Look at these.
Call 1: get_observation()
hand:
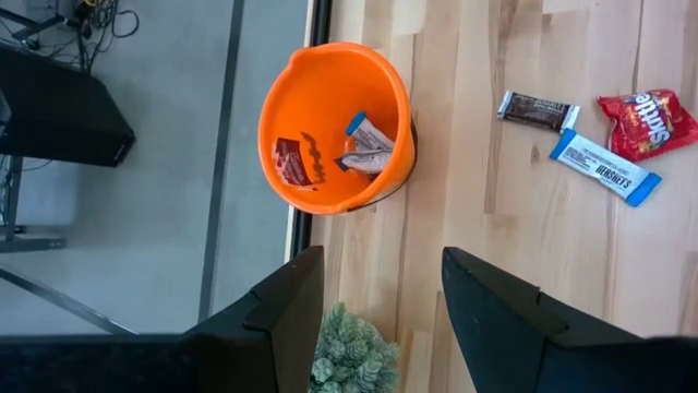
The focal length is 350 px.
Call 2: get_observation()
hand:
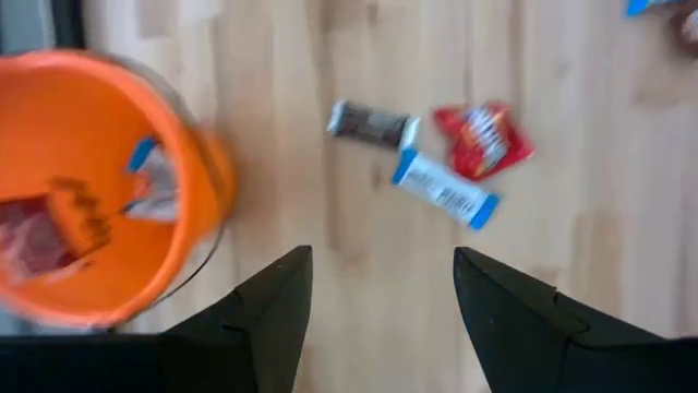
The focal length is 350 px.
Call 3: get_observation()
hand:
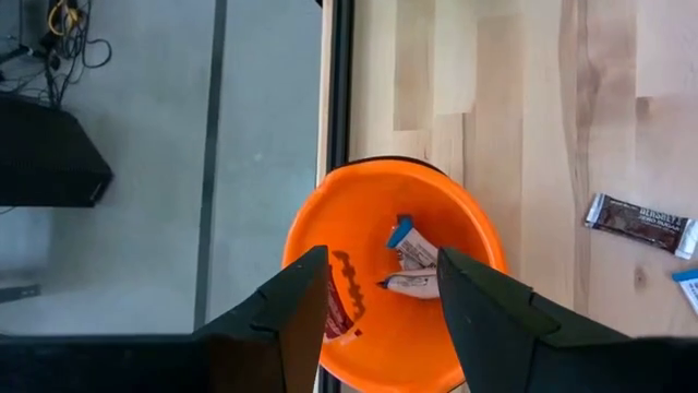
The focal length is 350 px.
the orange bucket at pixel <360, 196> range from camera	0.300 m
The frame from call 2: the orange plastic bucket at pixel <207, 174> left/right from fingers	Left by 0.106 m
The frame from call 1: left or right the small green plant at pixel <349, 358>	Left
